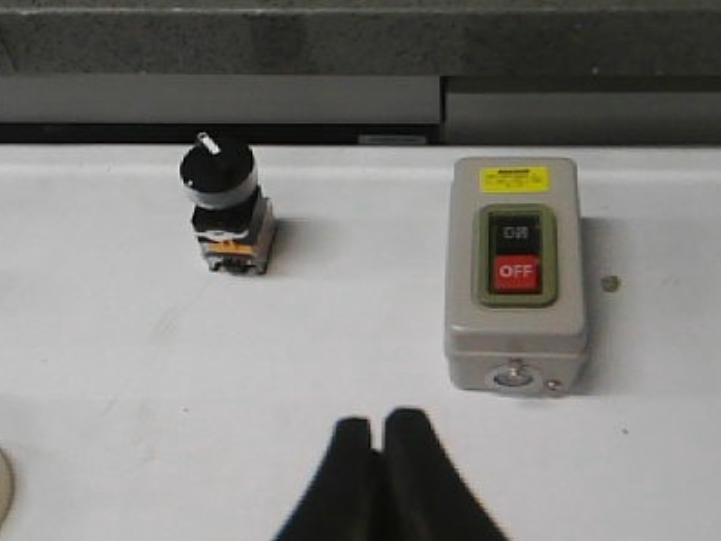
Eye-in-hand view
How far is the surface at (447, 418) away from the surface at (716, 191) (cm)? 18.9 centimeters
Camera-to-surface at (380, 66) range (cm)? 44.3 centimeters
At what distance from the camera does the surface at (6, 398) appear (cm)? 41.9 centimeters
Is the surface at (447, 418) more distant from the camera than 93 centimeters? no
